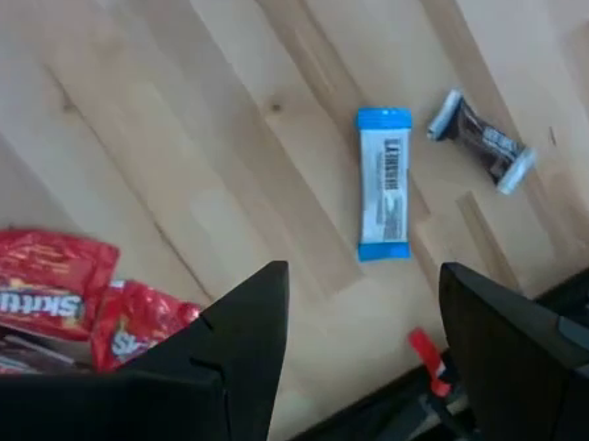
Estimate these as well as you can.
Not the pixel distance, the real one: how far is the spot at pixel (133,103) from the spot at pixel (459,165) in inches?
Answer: 7.9 in
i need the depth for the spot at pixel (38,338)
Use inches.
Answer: 11.4 in
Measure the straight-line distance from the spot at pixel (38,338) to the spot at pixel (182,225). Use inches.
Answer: 4.7 in
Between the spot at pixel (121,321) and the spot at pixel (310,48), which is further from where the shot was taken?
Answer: the spot at pixel (121,321)
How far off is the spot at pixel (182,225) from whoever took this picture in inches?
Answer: 10.9 in
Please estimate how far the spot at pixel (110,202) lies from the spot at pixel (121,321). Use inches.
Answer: 3.0 in
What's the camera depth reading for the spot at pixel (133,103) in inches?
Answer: 10.1 in
